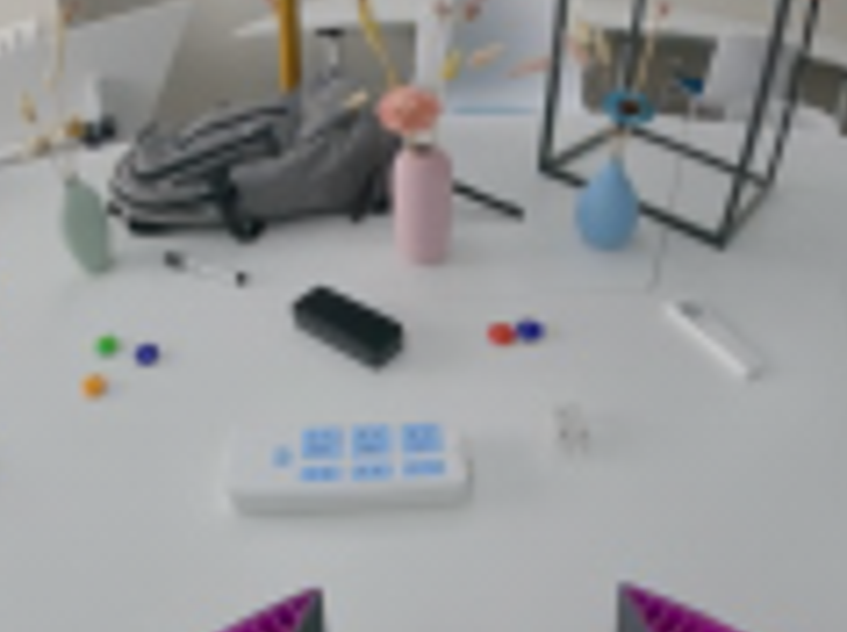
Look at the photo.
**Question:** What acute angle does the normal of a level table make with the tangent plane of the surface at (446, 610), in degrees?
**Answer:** 90 deg

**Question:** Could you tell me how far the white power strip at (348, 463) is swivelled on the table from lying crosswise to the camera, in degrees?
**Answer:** 2 deg

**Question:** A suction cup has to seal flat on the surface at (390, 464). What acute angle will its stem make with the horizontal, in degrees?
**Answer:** 89 deg

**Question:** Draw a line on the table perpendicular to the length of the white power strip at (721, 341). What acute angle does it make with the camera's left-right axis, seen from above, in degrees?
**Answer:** 24 deg

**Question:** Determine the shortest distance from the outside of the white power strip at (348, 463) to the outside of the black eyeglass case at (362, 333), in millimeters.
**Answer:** 110 millimeters

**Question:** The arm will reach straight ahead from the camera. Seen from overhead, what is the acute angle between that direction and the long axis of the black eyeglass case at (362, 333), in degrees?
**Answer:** 55 deg

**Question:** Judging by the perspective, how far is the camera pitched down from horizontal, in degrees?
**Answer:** 38 deg

